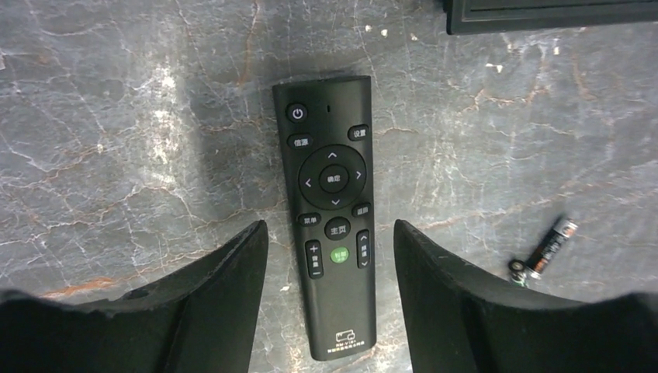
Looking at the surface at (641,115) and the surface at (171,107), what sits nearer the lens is the surface at (171,107).
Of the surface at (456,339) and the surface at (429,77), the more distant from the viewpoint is the surface at (429,77).
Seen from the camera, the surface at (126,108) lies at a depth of 13 cm.
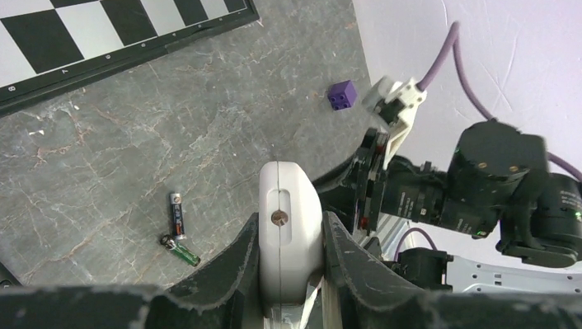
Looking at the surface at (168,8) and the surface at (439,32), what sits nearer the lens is the surface at (168,8).
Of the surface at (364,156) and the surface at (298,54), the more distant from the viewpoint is the surface at (298,54).
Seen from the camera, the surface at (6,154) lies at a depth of 23 cm.
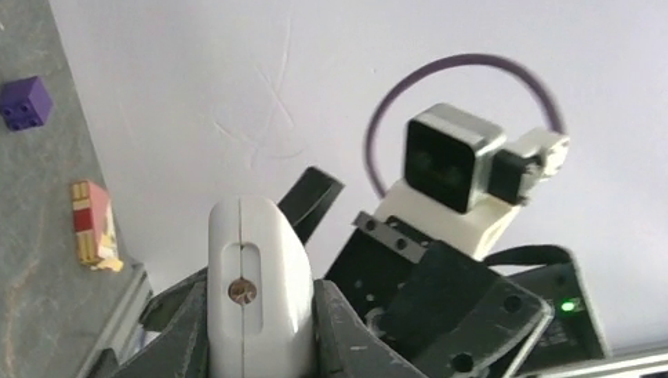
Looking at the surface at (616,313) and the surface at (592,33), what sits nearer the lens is the surface at (592,33).
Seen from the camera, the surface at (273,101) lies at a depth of 77 cm.
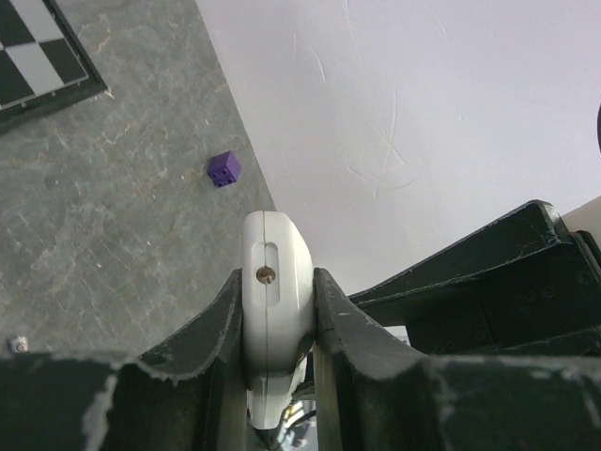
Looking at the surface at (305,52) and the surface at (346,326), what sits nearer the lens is the surface at (346,326).
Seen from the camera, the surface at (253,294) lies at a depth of 11 cm.
